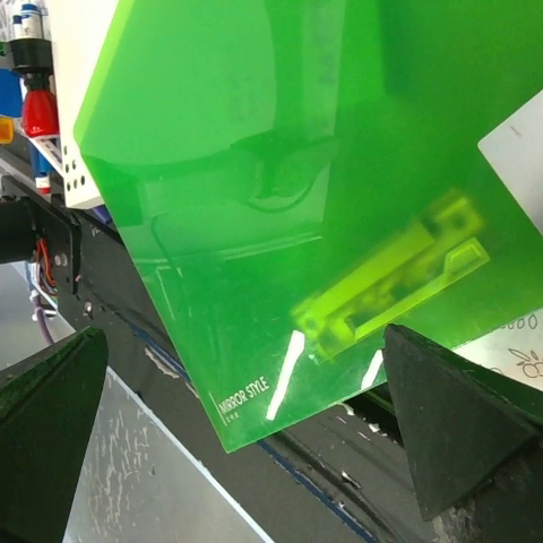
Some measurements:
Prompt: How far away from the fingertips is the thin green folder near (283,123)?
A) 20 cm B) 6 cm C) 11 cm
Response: C

